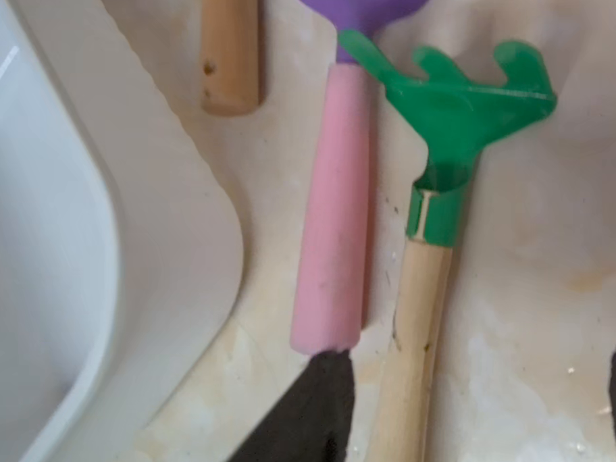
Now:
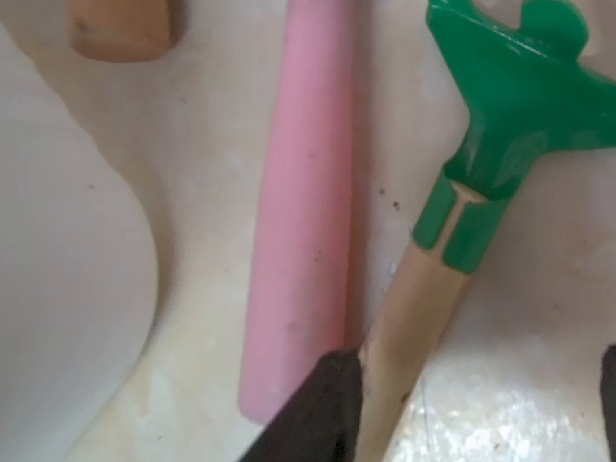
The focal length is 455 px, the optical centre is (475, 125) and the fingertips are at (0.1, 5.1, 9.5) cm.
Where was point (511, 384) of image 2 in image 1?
[472, 343]
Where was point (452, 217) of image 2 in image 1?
[423, 210]
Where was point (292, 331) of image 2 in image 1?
[323, 289]
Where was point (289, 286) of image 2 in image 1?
[320, 261]
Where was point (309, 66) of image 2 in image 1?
[337, 114]
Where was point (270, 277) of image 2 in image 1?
[309, 255]
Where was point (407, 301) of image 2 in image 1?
[406, 276]
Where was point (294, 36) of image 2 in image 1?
[330, 95]
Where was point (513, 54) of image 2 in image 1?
[458, 99]
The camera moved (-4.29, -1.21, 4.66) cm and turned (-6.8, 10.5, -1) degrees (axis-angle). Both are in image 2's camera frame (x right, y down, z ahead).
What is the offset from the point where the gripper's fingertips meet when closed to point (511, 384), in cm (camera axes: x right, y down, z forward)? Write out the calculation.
In image 1: (472, 343)
Lens distortion: small
Without the rotation = (472, 343) rotated by (6.8, -10.5, 1) degrees = (386, 282)
Parallax in x = 386 - 511 = -125 px
Pixels from centre = 386 - 475 = -89 px
Depth = (focal length * move right - pixels from centre * move ahead) / parallax = (455 * (-4.29) - (-89) * 4.66) / (-125) = (-1951.95 - (-414.74)) / (-125) = -1537.21 / (-125) = 12.3 cm
Right of the camera: about 1.0 cm
Down from the camera: about 6.5 cm
From the fingertips = (right, down, depth) - fingertips = (1.0, 6.5, 12.3) - (0.1, 5.1, 9.5) = (0.9, 1.4, 2.8) cm
Between the fingers? no
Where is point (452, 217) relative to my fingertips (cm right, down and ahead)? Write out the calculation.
In image 1: (423, 210)
Lens distortion: small
Without the rotation = (423, 210) rotated by (6.8, -10.5, 1) degrees = (336, 155)
Parallax in x = 336 - 452 = -116 px
Pixels from centre = 336 - 475 = -139 px
Depth = (focal length * move right - pixels from centre * move ahead) / parallax = (455 * (-4.29) - (-139) * 4.66) / (-116) = (-1951.95 - (-647.74)) / (-116) = -1304.21 / (-116) = 11.2 cm
Right of the camera: about -0.6 cm
Down from the camera: about 2.1 cm
From the fingertips = (right, down, depth) - fingertips = (-0.6, 2.1, 11.2) - (0.1, 5.1, 9.5) = (-0.7, -3.0, 1.7) cm
Between the fingers? no
